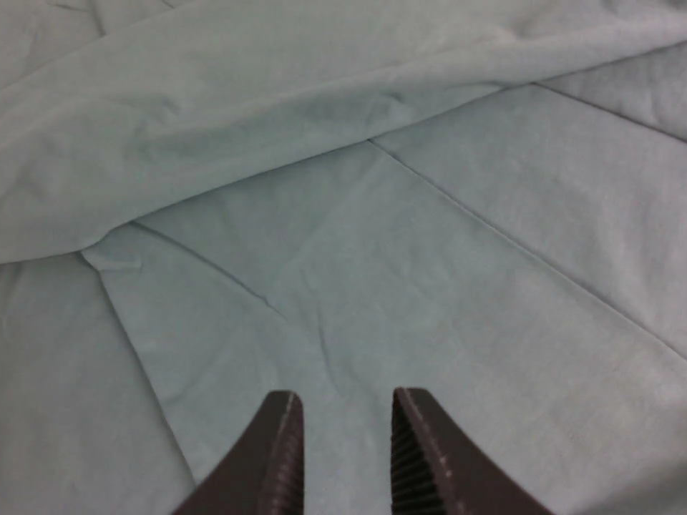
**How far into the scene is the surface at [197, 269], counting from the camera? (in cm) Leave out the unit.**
35.9

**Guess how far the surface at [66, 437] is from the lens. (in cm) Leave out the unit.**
35.3

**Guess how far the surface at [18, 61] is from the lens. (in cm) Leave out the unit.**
45.2

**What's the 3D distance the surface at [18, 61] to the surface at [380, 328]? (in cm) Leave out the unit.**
32.8

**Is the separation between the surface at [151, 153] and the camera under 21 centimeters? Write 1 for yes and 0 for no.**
0

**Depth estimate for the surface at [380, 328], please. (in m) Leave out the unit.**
0.320

